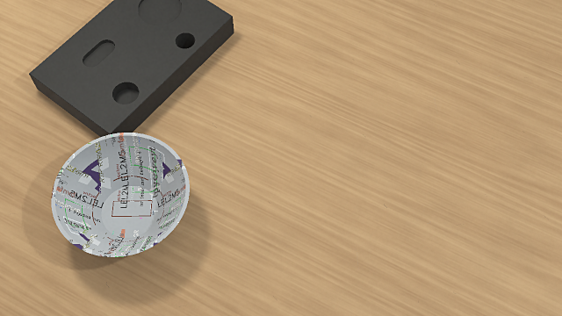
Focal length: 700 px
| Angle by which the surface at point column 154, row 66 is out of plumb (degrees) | 90 |
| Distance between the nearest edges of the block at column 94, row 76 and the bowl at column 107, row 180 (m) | 0.017 |
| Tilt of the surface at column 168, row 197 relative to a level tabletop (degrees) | 51 |
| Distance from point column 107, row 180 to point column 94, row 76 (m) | 0.105 |
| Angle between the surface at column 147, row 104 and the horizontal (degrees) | 89 |
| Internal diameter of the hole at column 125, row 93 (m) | 0.025 |
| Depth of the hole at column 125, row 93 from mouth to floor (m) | 0.012 |
